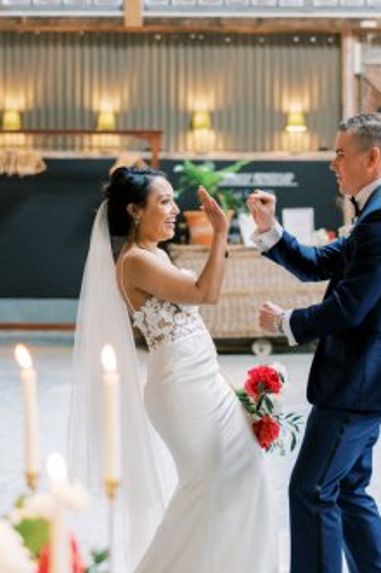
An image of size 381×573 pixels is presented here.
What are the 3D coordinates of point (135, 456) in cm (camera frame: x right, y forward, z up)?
(-20, 488, -63)

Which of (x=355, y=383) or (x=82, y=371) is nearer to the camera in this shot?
(x=355, y=383)

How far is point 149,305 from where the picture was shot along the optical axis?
15.1 feet

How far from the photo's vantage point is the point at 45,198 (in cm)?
1253

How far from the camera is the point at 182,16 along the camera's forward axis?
1234 centimetres

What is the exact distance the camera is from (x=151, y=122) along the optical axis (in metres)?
12.7

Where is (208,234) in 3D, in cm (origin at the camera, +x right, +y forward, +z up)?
(16, 1138, 46)

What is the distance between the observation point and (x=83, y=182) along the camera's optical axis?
12.5 m

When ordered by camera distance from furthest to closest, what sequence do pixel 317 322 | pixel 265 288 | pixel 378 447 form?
pixel 265 288 > pixel 378 447 > pixel 317 322

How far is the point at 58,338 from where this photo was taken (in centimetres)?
1242

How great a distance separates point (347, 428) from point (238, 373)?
6077mm

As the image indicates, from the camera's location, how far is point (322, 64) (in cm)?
1253

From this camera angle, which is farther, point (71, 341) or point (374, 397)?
point (71, 341)

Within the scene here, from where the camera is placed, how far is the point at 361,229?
4.11 metres

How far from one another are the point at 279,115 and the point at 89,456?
26.4 feet

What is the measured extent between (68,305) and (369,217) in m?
8.76

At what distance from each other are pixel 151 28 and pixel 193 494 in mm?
8492

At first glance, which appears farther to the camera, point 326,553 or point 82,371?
point 82,371

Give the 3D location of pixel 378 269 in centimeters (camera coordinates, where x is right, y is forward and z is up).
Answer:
(59, 406, 5)

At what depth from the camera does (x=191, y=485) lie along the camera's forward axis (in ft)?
14.9

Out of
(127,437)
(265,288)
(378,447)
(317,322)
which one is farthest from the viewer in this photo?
(265,288)

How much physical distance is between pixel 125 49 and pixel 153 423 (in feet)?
27.8

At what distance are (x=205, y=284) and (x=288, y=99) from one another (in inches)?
330
